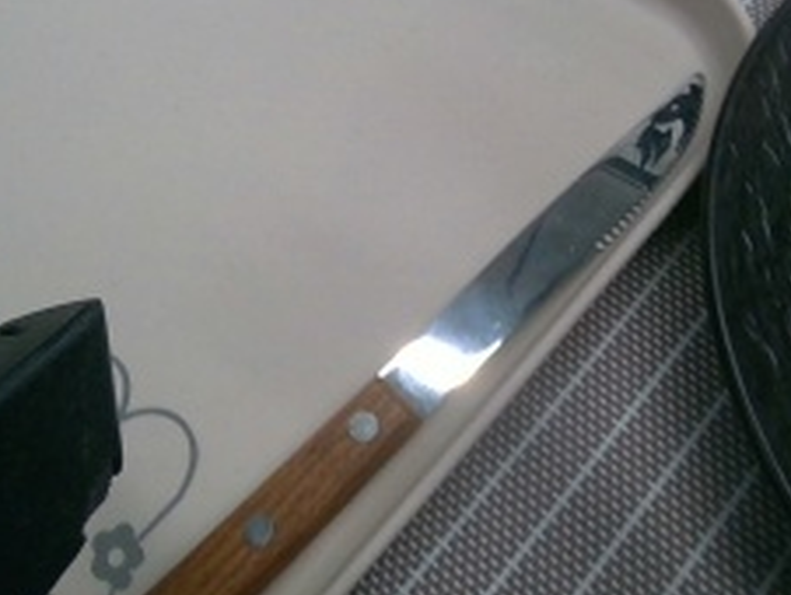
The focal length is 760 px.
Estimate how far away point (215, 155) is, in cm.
18.9
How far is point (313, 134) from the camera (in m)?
0.189
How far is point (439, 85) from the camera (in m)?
0.191
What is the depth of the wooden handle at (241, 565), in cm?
14.4
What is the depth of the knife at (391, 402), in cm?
14.7
